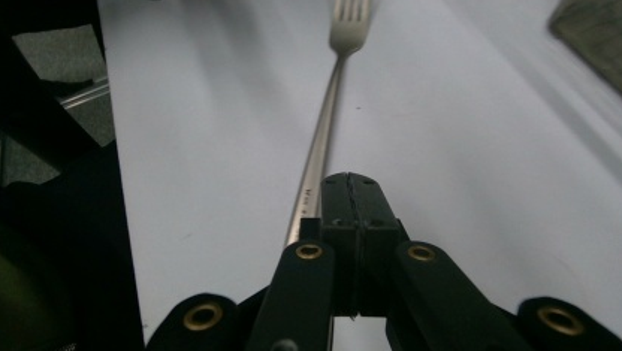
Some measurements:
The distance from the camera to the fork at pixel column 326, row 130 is 18.4 centimeters.
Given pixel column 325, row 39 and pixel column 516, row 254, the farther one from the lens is pixel column 325, row 39.
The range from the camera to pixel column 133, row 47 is 24.4 centimeters.
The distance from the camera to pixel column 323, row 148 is 18.0 centimeters.
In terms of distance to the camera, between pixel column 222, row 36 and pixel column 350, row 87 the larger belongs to pixel column 222, row 36.
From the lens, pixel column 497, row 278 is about 14.0 centimeters away.
